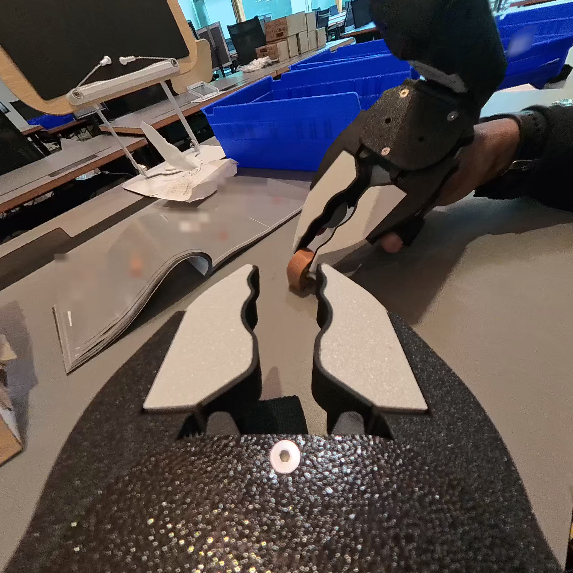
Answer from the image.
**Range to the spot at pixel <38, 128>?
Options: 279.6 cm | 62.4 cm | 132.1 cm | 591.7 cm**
279.6 cm

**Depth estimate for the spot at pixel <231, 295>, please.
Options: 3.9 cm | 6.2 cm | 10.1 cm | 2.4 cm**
10.1 cm

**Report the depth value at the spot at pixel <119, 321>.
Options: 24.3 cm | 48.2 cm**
24.3 cm

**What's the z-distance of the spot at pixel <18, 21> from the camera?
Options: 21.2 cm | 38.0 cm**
38.0 cm

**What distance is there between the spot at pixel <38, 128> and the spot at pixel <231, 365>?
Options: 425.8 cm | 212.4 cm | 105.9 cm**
425.8 cm

